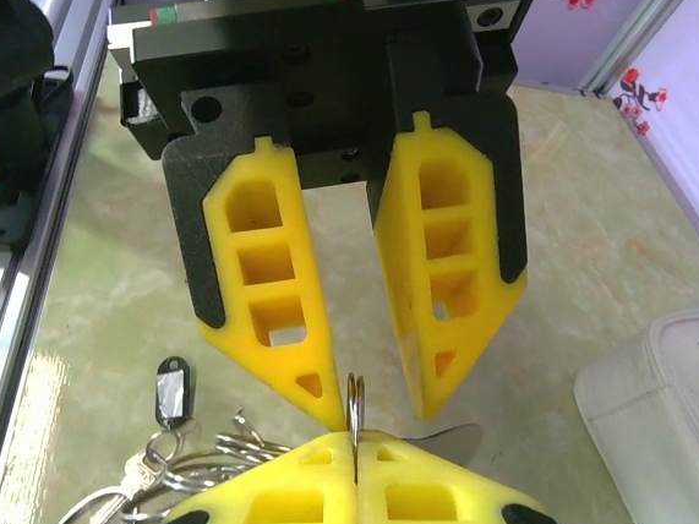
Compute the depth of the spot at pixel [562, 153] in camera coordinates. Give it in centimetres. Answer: 62.2 cm
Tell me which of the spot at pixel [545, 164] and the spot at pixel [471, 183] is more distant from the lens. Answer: the spot at pixel [545, 164]
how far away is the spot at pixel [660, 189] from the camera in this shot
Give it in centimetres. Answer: 63.3 cm
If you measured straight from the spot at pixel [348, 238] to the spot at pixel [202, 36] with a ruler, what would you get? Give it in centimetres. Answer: 35.3 cm
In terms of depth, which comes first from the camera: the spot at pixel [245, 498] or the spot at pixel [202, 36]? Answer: the spot at pixel [245, 498]
